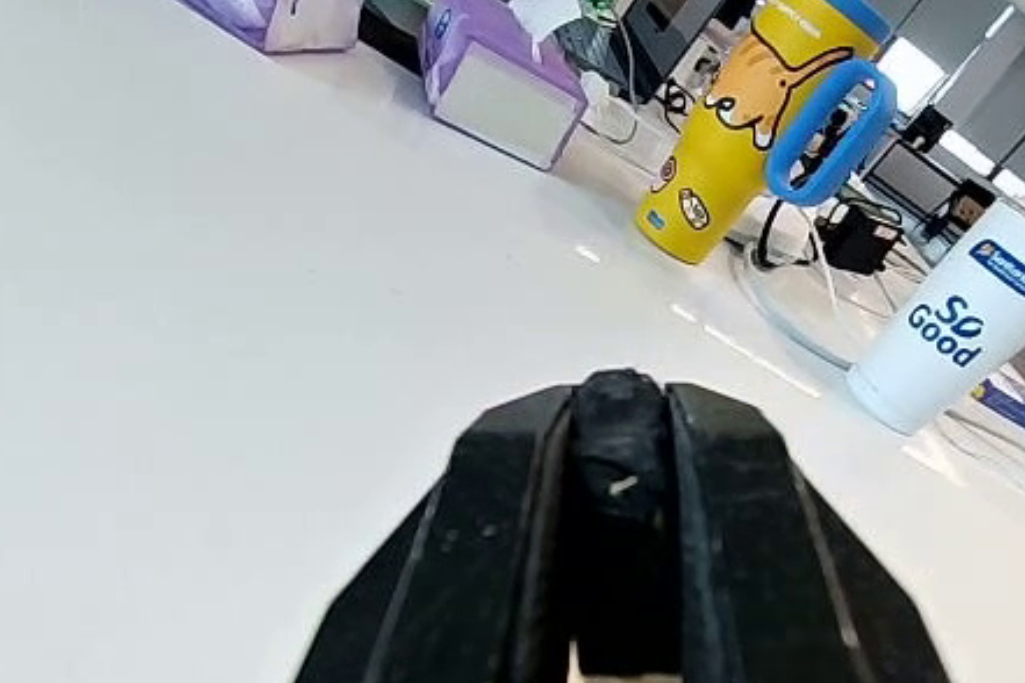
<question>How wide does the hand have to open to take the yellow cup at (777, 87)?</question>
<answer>about 11.6 cm</answer>
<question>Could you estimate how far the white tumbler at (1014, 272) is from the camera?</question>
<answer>about 46.4 cm</answer>
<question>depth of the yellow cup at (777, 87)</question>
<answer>about 47.9 cm</answer>
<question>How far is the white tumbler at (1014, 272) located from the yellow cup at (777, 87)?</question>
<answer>about 20.0 cm</answer>
